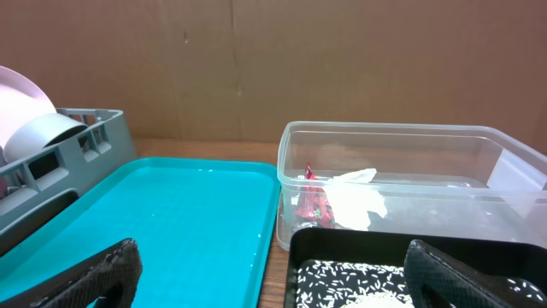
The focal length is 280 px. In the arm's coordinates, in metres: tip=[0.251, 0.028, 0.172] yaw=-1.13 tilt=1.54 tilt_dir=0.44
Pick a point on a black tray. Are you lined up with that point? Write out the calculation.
Black tray: pixel (511, 260)
Going straight down, the gripper lands: below the picture
Gap right in the picture ~ 0.249 m
Gap up in the picture ~ 0.142 m
Picture right, in the arm's axes = (cos(yaw), sin(yaw)) = (cos(-1.13), sin(-1.13)) = (0.427, -0.904)
Picture up, in the arm's axes = (-sin(yaw), cos(yaw)) = (0.904, 0.427)
Move = gap right * picture right + gap up * picture up = 0.249 * (0.427, -0.904) + 0.142 * (0.904, 0.427) = (0.235, -0.164) m
New position = tip + move = (0.251, 0.028) + (0.235, -0.164) = (0.486, -0.136) m
Distance to move = sqrt(0.235**2 + (-0.164)**2) = 0.287 m
Lined up (within 0.02 m)? 0.287 >= 0.02, so no
